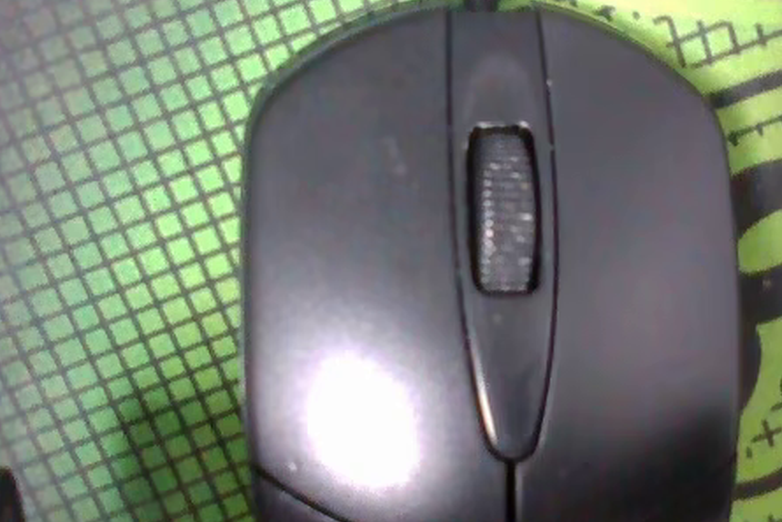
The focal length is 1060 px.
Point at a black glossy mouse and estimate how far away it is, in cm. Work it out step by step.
Position in the image: (492, 304)
Endpoints: (246, 346), (738, 346)
Apparent span = 738 - 246 = 492 px
Real span: about 5.2 cm
Distance = focal length * real span / apparent span = 1060 * 5.2 / 492 = 11.2 cm
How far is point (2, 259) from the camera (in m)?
0.133
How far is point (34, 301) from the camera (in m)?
0.135
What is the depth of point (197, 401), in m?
0.139
